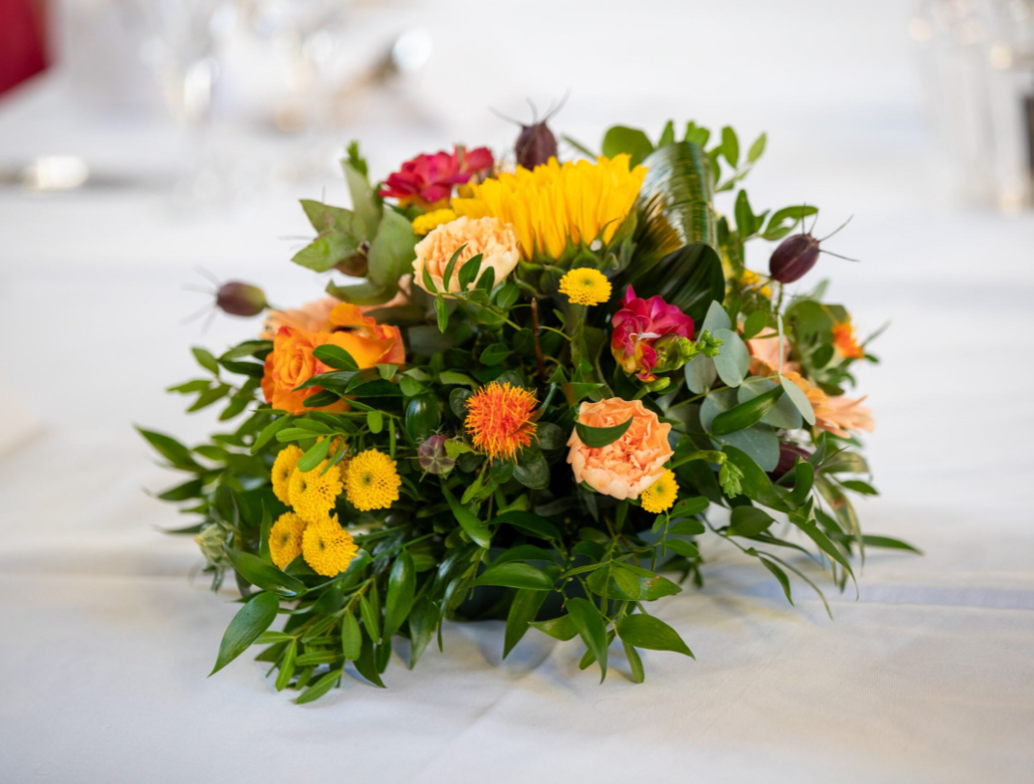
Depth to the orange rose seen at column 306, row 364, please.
about 0.625 metres
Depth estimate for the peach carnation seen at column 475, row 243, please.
about 0.612 metres
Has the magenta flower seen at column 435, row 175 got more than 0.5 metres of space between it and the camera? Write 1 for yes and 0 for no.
1
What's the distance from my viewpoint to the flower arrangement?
about 0.600 metres
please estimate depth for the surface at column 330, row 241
about 0.673 metres
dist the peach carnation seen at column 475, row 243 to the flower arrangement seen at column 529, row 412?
about 0.079 metres
